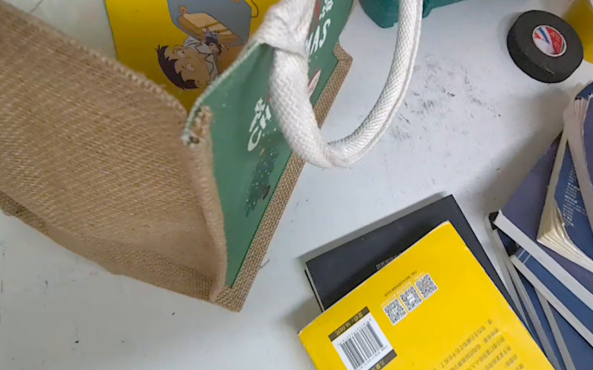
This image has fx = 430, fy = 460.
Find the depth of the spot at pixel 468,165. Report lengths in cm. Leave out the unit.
39.6

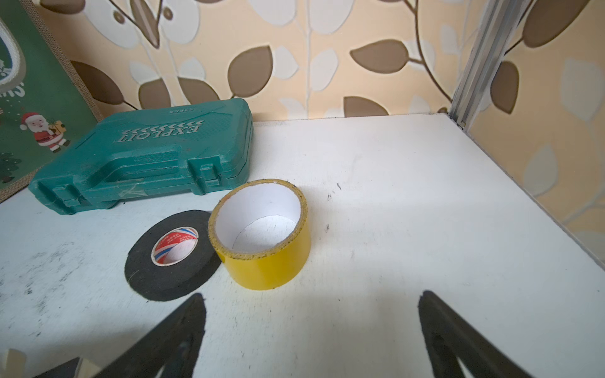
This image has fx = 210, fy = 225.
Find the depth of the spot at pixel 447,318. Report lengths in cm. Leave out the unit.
7.2

